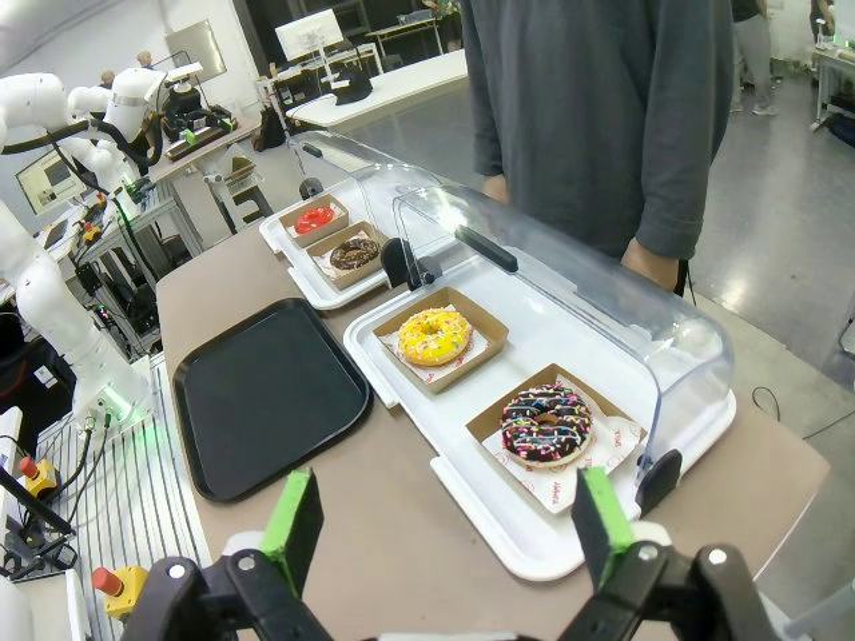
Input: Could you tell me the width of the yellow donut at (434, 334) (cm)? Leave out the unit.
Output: 8.9
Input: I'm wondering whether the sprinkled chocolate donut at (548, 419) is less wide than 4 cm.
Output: no
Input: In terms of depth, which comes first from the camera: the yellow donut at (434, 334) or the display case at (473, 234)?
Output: display case
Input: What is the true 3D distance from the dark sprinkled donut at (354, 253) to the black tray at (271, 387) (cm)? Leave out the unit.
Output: 28.6
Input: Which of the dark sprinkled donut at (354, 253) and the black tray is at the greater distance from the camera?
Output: dark sprinkled donut
